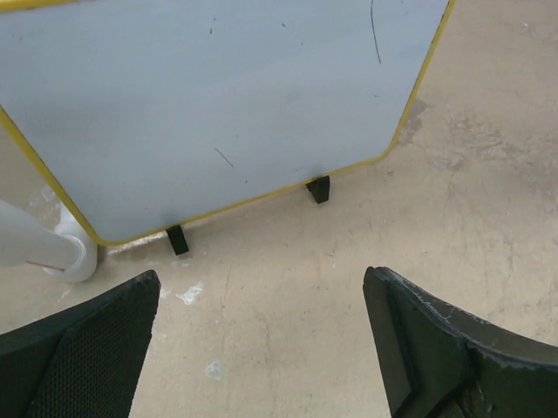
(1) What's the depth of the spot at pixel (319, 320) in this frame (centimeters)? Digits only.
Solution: 35.6
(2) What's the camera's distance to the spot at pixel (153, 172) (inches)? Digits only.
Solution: 10.9
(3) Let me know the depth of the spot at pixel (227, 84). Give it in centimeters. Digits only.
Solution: 24.1
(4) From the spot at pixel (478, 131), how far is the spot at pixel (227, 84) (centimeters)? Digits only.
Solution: 34.8
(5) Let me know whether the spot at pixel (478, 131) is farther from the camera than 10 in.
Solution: Yes.
